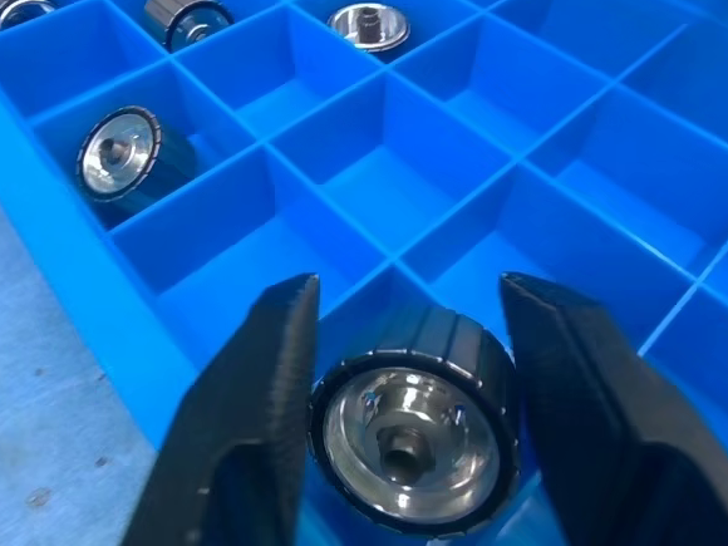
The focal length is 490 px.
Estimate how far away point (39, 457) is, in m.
0.14
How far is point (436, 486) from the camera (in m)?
0.09
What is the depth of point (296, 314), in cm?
8.8
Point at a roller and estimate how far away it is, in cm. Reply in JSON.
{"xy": [413, 418], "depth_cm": 8.2}
